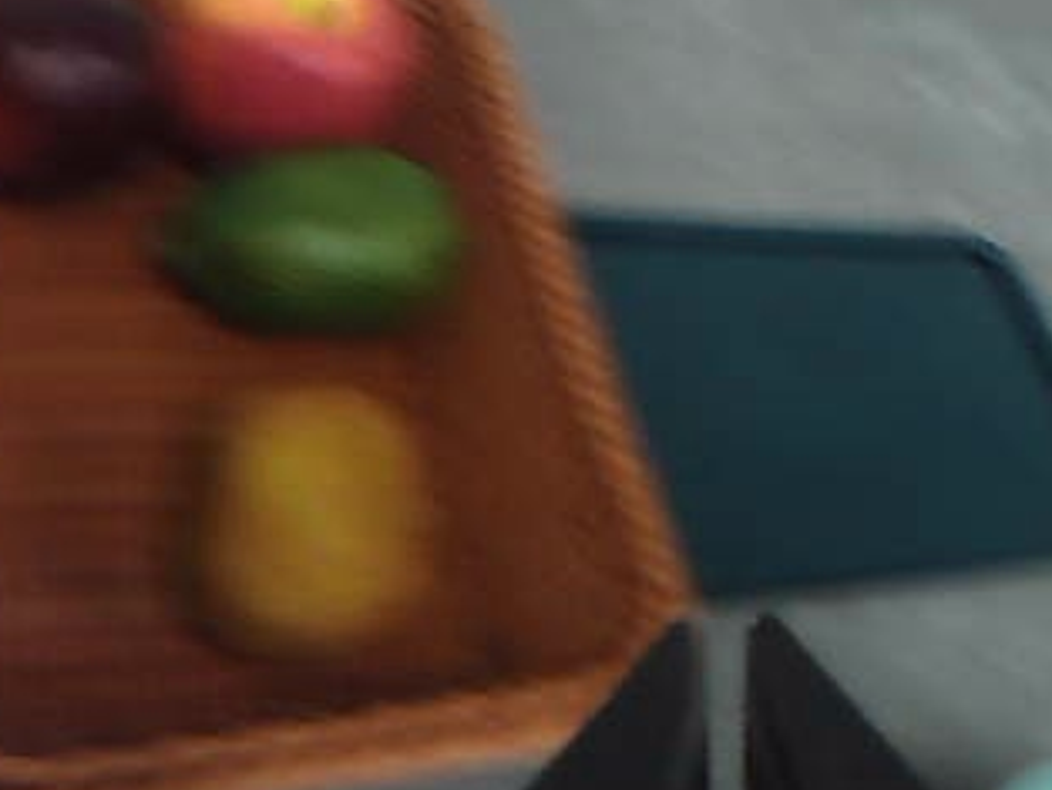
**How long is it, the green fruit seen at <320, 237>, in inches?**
Best guess, 3.2 in.

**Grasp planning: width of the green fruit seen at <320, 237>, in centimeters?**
I'd put it at 5.1 cm.

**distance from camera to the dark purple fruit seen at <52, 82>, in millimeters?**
Close to 413 mm.

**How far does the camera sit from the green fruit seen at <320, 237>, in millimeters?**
About 428 mm from the camera.

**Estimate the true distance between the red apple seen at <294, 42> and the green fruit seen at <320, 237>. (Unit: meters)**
Around 0.061 m.

